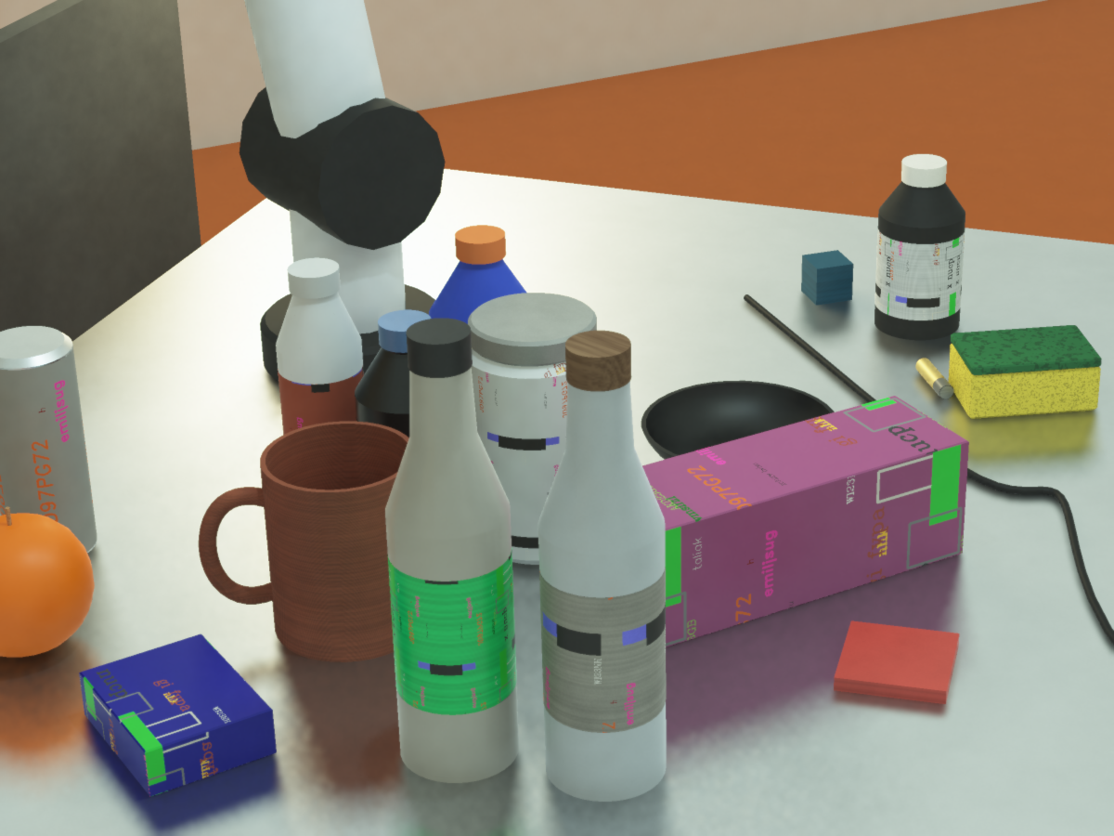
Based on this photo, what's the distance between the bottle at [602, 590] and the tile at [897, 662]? 22 cm
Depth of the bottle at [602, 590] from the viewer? 109 cm
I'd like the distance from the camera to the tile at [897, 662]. 123 cm
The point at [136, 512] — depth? 142 cm
